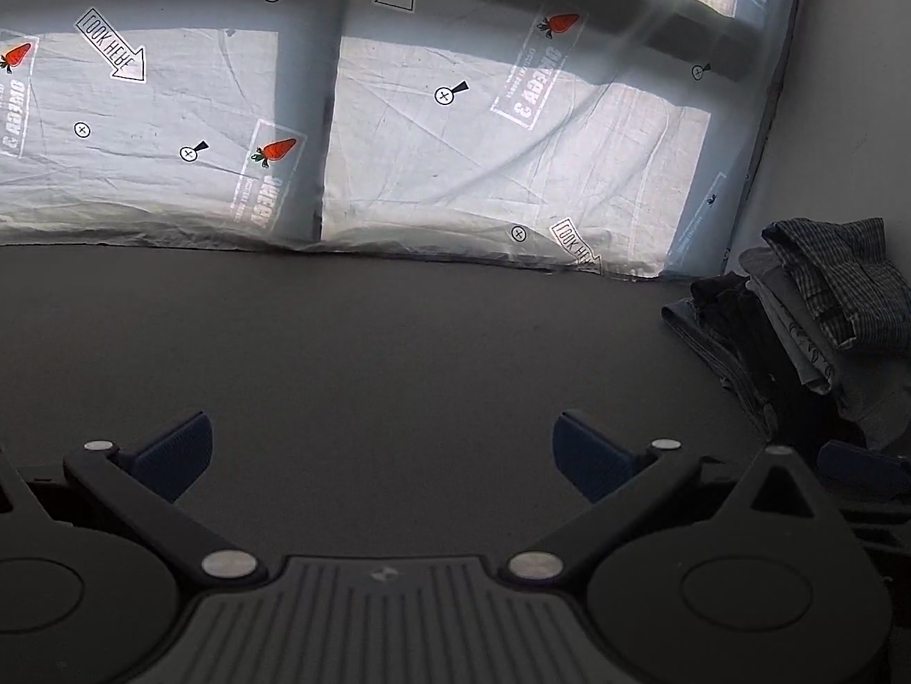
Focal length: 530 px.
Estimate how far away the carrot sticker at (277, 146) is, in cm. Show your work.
Real size ≈ 6.7 cm
Opposite edges: (257, 161), (292, 137)
Apparent size = √((292 - 257)² + (161 - 137)²) = 42 px
Depth = focal length × real size / apparent size = 530 × 6.7 / 42 = 84.5 cm
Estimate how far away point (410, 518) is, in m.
0.454
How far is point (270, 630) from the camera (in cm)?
4.9
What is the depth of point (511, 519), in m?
0.466
